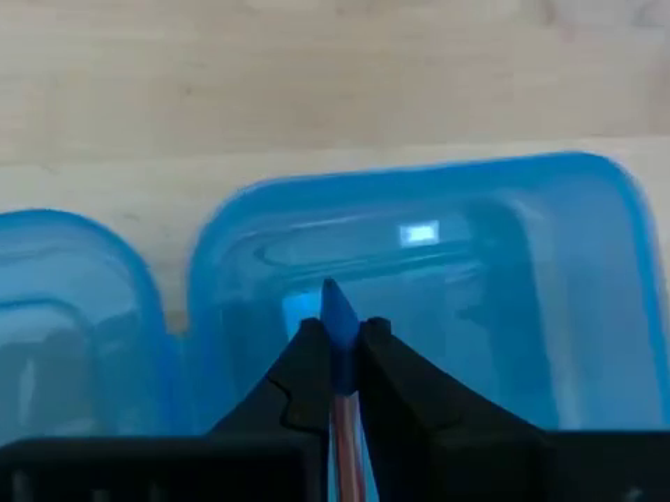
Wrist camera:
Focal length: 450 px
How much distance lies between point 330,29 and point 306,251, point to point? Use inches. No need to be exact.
Roughly 3 inches
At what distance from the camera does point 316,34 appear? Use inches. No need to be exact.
Roughly 6 inches
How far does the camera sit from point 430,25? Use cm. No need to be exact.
Roughly 17 centimetres
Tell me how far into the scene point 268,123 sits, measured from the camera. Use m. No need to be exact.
Roughly 0.15 metres
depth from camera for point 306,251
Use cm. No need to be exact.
Roughly 15 centimetres
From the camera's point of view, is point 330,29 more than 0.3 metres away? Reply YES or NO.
NO
